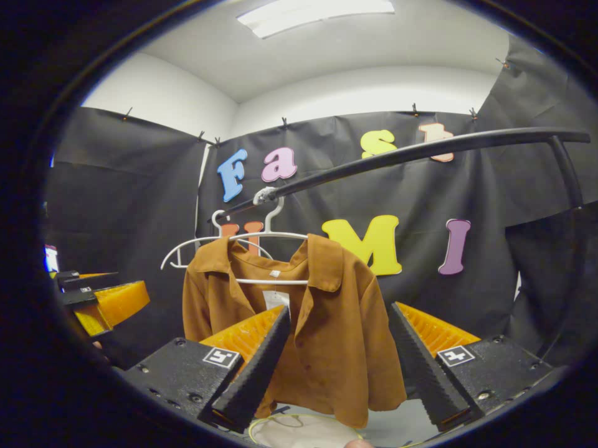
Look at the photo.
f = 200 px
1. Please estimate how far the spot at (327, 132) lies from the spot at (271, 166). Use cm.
Approximately 39.7 cm.
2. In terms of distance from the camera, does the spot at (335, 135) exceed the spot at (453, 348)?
Yes
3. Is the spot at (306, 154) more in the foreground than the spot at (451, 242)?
No
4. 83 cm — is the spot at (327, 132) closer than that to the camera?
No
